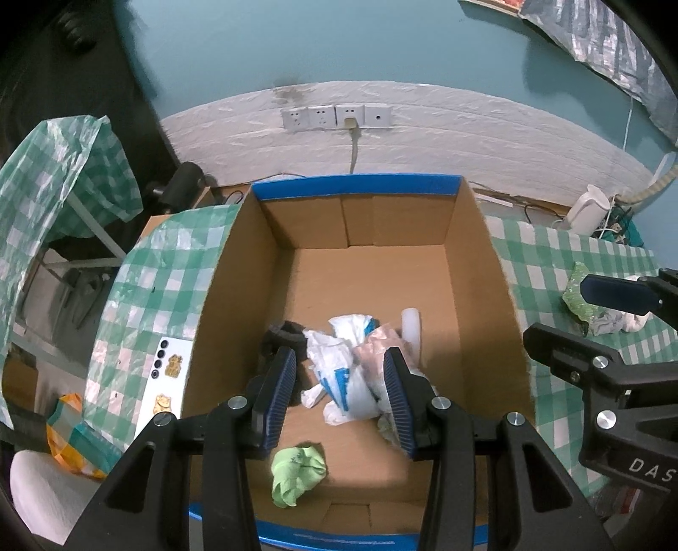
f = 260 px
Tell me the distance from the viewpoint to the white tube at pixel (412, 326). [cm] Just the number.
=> 25.1
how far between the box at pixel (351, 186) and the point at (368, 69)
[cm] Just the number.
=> 56.5
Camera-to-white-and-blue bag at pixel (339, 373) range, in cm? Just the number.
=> 20.3
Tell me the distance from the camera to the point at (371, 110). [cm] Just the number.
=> 63.9
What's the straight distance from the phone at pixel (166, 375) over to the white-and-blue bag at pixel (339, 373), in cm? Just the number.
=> 22.7
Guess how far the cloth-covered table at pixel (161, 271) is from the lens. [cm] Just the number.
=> 34.7
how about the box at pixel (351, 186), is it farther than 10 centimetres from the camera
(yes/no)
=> yes
